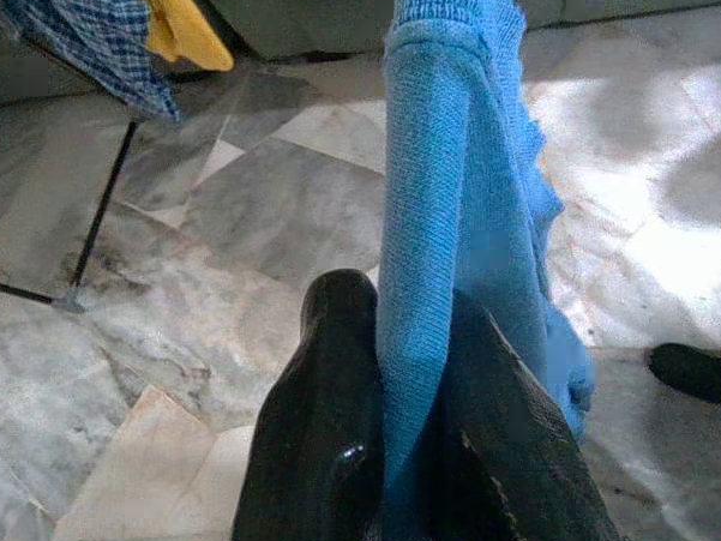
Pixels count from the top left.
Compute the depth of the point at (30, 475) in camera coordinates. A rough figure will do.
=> I'd say 0.93 m.
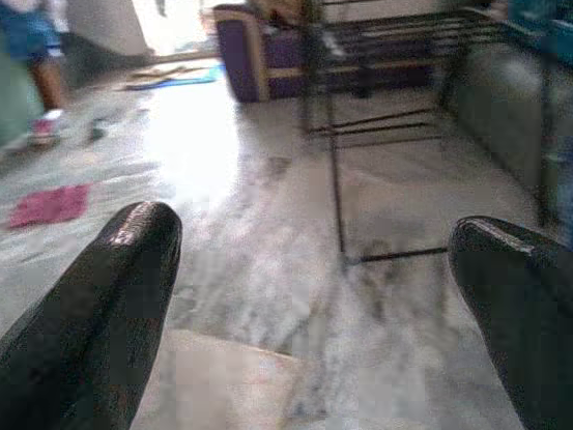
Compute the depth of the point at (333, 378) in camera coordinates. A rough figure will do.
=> I'd say 0.86 m.
